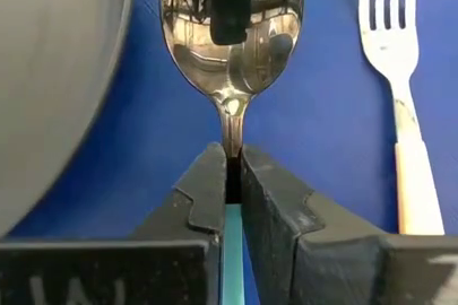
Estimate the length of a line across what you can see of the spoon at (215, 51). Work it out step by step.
Real size ≈ 3.7 cm
Edge pixels: (170, 51), (292, 51)
Size in pixels = 292 - 170 = 122 px
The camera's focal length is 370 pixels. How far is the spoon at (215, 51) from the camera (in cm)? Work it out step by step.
Depth = focal length · real size / size in pixels = 370 · 3.7 / 122 = 11.2 cm
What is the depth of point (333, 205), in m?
0.07
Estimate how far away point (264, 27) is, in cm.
10.9
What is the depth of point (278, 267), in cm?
7.0
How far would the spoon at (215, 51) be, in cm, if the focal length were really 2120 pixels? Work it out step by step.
Depth = focal length · real size / size in pixels = 2120 · 3.7 / 122 = 64.3 cm
